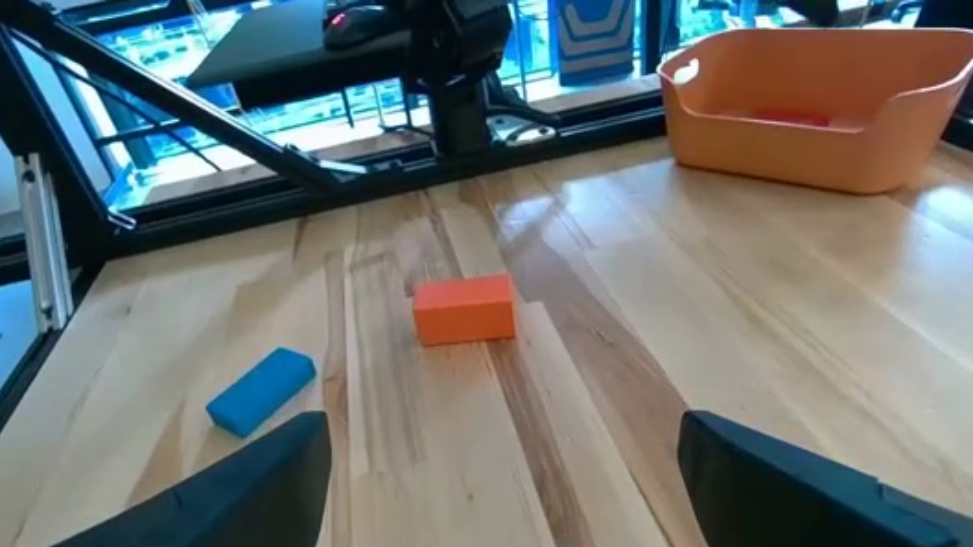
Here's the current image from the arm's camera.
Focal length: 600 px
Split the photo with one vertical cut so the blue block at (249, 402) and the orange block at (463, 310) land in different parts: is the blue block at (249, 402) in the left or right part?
left
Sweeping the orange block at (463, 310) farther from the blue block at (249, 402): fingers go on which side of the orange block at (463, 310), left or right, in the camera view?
left
